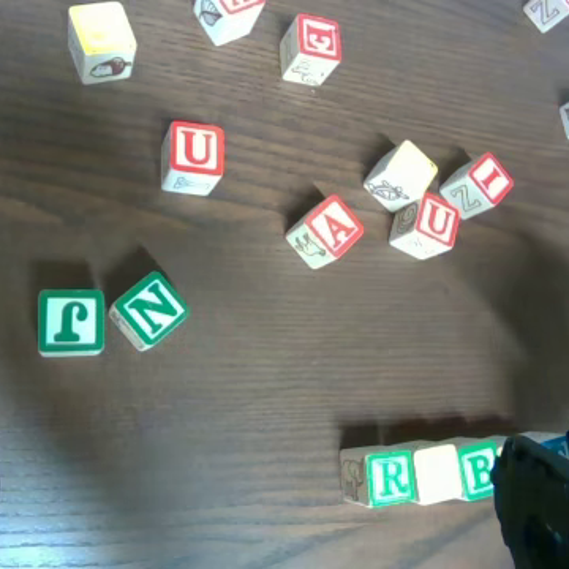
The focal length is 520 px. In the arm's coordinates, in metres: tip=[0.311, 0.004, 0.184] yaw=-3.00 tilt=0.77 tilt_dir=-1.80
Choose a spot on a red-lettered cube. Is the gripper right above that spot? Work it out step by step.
Red-lettered cube: at (193, 155)
Spot straight below the gripper: (118, 432)
Offset right in the picture ≈ 0.027 m
Offset up in the picture ≈ 0.150 m
Picture right, in the arm's axes = (cos(yaw), sin(yaw)) = (cos(-3.00), sin(-3.00)) = (-0.990, -0.141)
Picture up, in the arm's axes = (-sin(yaw), cos(yaw)) = (0.141, -0.990)
Move = offset right · picture right + offset up · picture up = 0.027 · (-0.990, -0.141) + 0.150 · (0.141, -0.990) = (-0.006, -0.152) m
Goal = tip + move = (0.311, 0.004) + (-0.006, -0.152) = (0.305, -0.148) m
Distance to move = √((-0.006)² + (-0.152)²) = 0.152 m
Lined up (within 0.02 m)? 0.152 ≥ 0.02, so no
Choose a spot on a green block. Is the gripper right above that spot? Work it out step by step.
Green block: at (70, 308)
Spot straight below the gripper: (118, 432)
Offset right in the picture ≈ -0.030 m
Offset up in the picture ≈ 0.059 m
Picture right, in the arm's axes = (cos(yaw), sin(yaw)) = (cos(-3.00), sin(-3.00)) = (-0.990, -0.141)
Picture up, in the arm's axes = (-sin(yaw), cos(yaw)) = (0.141, -0.990)
Move = offset right · picture right + offset up · picture up = -0.030 · (-0.990, -0.141) + 0.059 · (0.141, -0.990) = (0.038, -0.054) m
Goal = tip + move = (0.311, 0.004) + (0.038, -0.054) = (0.349, -0.050) m
Distance to move = √(0.038² + (-0.054)²) = 0.066 m
Lined up (within 0.02 m)? 0.066 ≥ 0.02, so no
